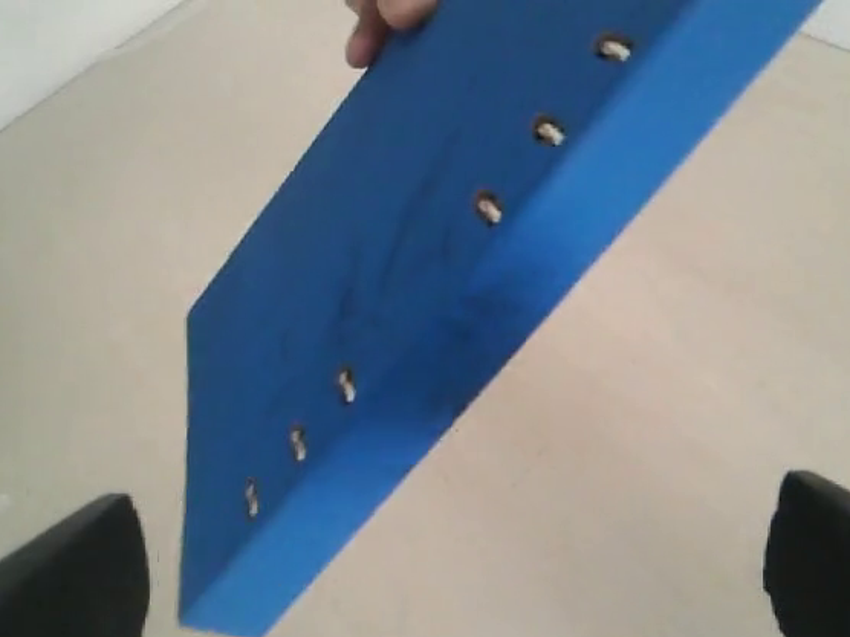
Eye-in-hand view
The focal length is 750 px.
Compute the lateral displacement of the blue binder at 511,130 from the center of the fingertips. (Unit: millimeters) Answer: right: 11 mm
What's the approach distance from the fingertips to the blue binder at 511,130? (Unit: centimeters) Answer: 4.8 cm
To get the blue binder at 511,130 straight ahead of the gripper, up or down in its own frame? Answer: up
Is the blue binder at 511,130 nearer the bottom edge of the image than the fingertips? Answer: no
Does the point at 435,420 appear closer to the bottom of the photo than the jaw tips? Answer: no
